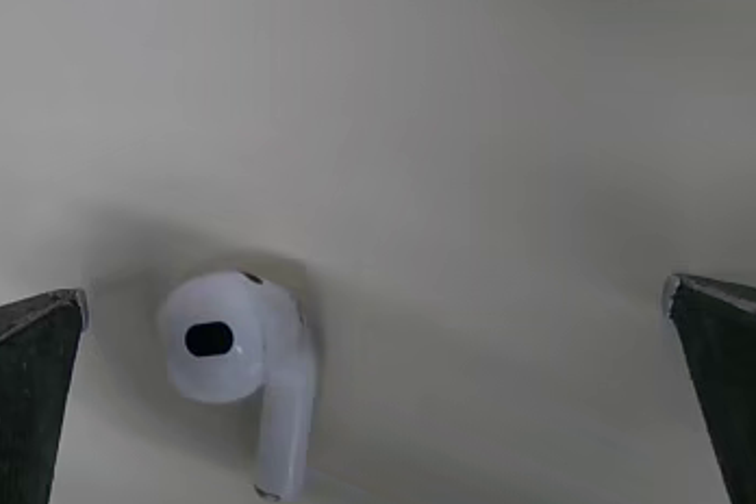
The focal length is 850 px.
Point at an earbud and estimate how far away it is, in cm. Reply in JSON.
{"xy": [235, 337], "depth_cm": 10.4}
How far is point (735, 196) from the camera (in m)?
0.100
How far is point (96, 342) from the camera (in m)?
0.109
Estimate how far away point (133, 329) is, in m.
0.109
